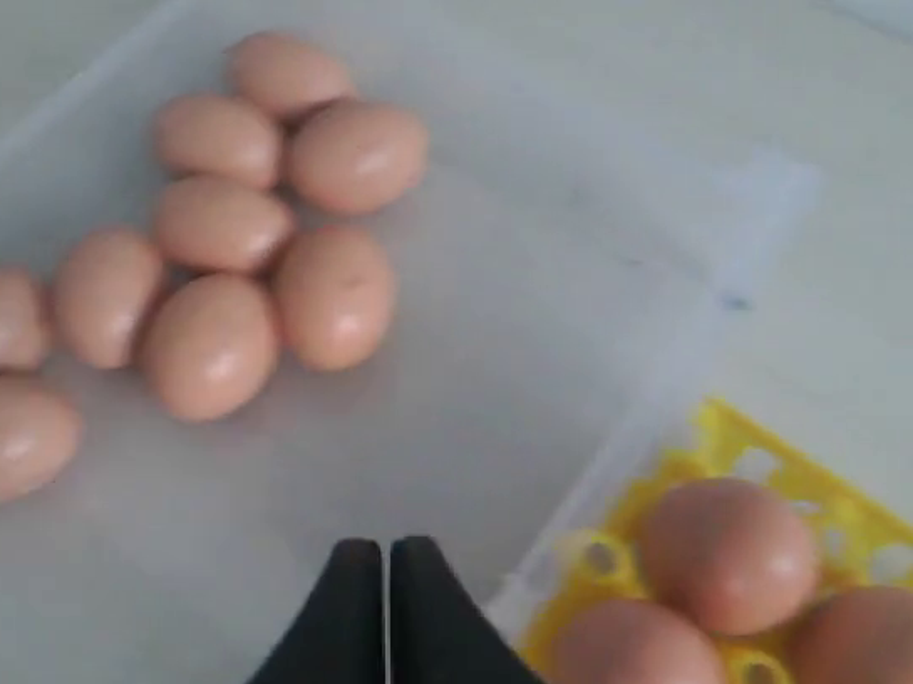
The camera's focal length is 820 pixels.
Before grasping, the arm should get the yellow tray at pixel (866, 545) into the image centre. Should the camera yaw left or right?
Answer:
right
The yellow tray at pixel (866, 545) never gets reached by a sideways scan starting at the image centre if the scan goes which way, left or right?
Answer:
left
